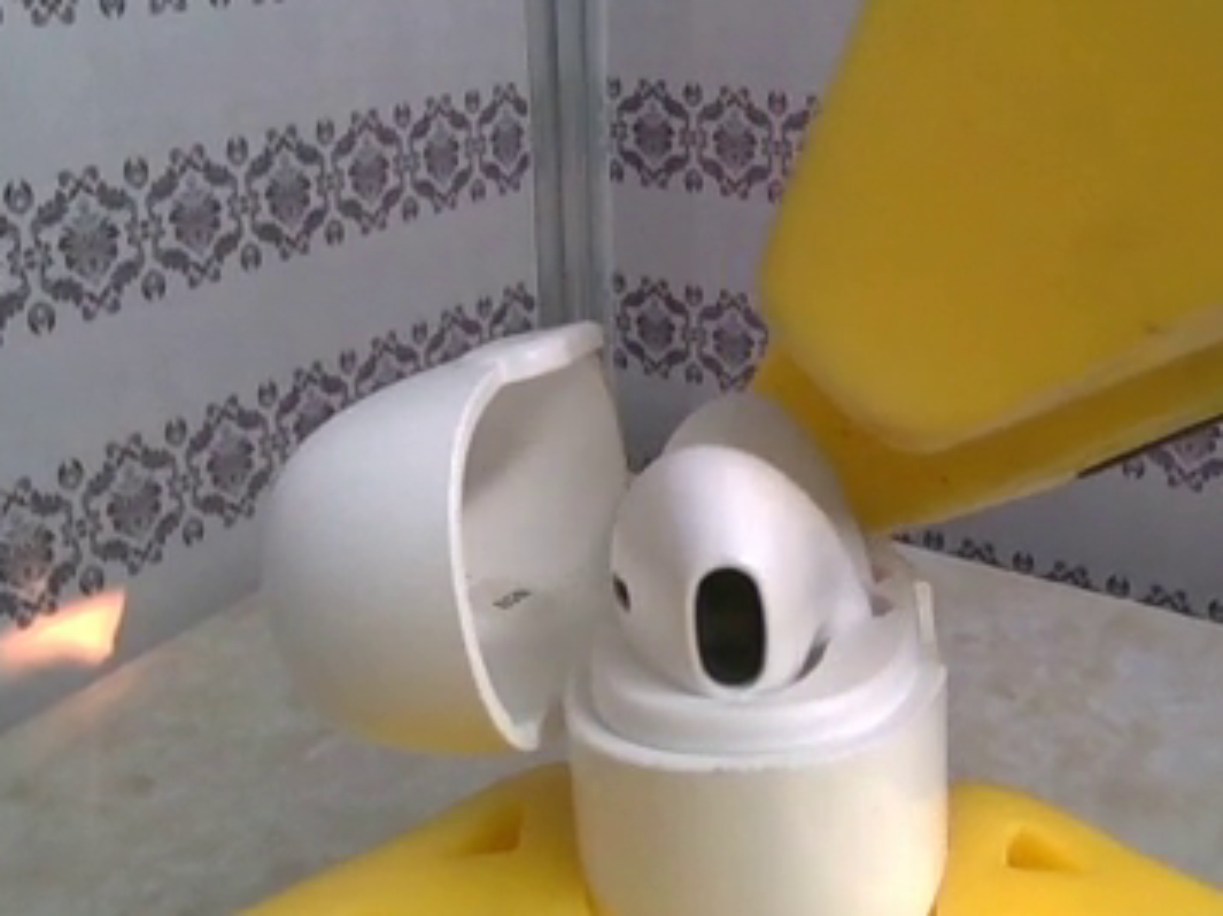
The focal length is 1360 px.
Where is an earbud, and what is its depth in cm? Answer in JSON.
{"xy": [738, 573], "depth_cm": 6.9}
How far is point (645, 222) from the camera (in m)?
0.90
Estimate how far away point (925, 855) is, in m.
0.07
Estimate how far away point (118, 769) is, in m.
0.58
